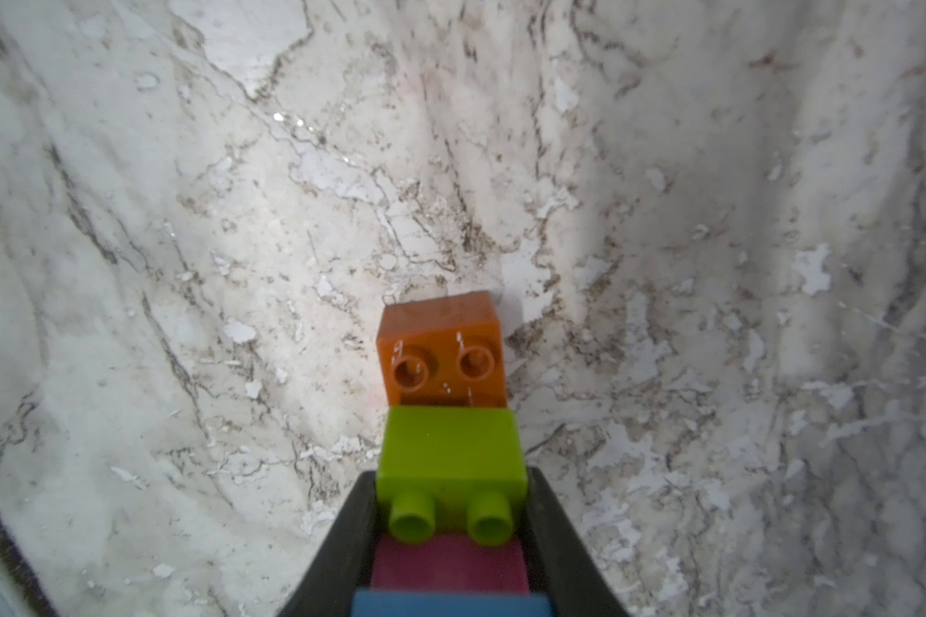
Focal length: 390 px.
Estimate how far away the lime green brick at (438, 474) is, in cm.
8.4
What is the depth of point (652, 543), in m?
0.148
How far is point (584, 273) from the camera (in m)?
0.113
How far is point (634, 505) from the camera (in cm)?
14.2
